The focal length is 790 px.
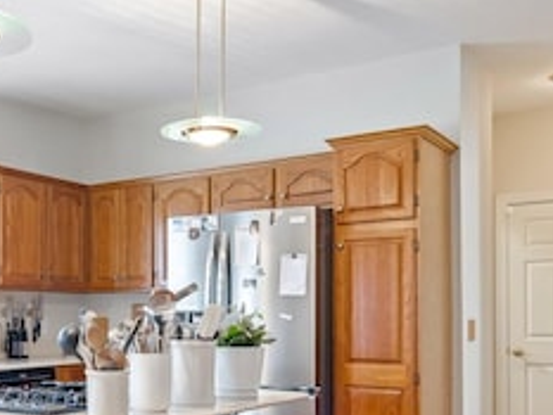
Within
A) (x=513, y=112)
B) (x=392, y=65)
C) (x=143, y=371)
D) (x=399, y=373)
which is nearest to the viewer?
(x=143, y=371)

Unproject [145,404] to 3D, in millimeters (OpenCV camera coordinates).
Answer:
(-400, 609, 2367)

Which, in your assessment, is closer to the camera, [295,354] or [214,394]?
[214,394]

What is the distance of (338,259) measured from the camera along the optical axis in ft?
14.4

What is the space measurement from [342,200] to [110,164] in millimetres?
2158

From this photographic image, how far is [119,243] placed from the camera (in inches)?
208

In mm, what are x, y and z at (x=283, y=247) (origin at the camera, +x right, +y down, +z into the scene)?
(24, 223, 4301)

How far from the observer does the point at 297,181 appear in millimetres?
4758

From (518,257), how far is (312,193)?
7.39 feet

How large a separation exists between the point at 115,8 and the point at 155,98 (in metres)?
1.65

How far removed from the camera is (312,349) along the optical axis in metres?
4.20

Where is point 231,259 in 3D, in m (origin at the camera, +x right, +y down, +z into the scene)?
(-0.26, 0.29, 4.42)

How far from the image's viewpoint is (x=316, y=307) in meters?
4.25

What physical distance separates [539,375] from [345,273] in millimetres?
2519

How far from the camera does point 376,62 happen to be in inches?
196

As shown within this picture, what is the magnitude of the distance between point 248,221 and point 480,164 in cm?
145

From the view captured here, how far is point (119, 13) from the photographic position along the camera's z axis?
3.94m

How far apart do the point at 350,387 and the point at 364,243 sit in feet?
2.52

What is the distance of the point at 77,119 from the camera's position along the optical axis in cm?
589

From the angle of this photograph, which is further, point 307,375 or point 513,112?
point 513,112

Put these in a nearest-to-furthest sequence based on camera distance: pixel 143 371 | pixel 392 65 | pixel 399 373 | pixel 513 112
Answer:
1. pixel 143 371
2. pixel 399 373
3. pixel 392 65
4. pixel 513 112

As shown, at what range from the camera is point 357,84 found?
5.03 metres
